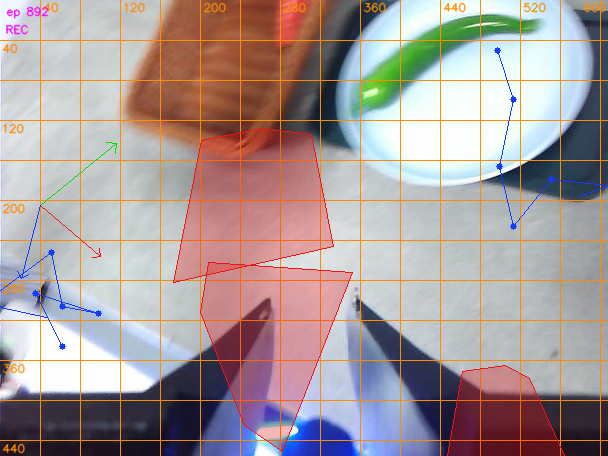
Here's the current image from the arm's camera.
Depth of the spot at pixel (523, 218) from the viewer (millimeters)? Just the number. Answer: 344
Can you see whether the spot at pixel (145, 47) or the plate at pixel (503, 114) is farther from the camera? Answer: spot at pixel (145, 47)
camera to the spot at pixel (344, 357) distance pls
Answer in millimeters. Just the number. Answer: 369
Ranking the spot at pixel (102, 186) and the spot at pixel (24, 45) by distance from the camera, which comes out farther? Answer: spot at pixel (24, 45)
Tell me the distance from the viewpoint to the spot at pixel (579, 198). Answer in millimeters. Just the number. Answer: 329
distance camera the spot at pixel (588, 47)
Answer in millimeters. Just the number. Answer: 355
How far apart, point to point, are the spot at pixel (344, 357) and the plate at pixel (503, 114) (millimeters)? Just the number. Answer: 247
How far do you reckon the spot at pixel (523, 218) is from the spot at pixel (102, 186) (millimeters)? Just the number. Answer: 477
